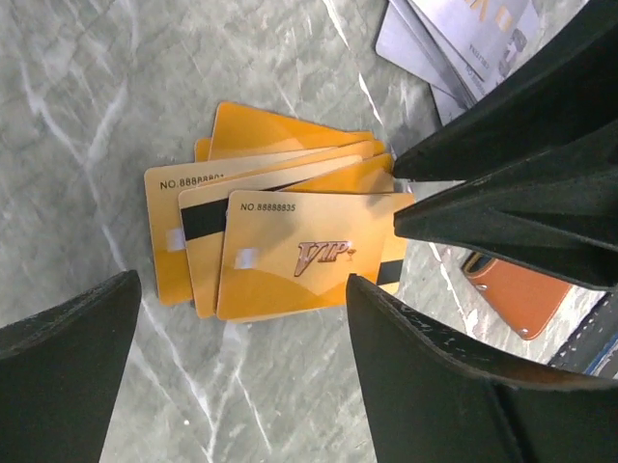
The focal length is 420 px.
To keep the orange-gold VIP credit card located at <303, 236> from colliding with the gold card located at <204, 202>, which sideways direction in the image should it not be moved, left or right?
left
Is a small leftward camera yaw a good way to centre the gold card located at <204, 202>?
yes
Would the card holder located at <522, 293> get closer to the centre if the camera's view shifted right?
yes
